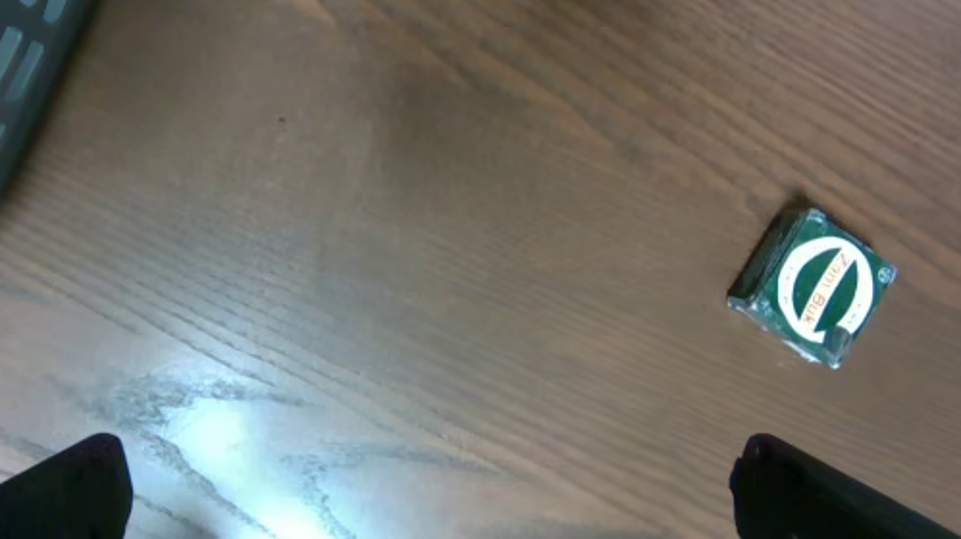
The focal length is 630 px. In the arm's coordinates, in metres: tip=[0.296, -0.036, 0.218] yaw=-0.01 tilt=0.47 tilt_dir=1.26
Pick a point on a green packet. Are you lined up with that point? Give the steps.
Green packet: pixel (813, 282)
Where the gripper would land: (358, 312)
Gap right in the picture: about 0.237 m
Gap up in the picture: about 0.017 m
Picture right, in the arm's axes = (cos(yaw), sin(yaw)) = (cos(-0.01), sin(-0.01)) = (1.000, -0.010)
Picture up, in the arm's axes = (-sin(yaw), cos(yaw)) = (0.010, 1.000)
Move = gap right * picture right + gap up * picture up = 0.237 * (1.000, -0.010) + 0.017 * (0.010, 1.000) = (0.237, 0.015) m
New position = tip + move = (0.296, -0.036) + (0.237, 0.015) = (0.533, -0.021) m
Distance to move = sqrt(0.237^2 + 0.015^2) = 0.237 m
Lined up (within 0.02 m)? 0.237 >= 0.02, so no
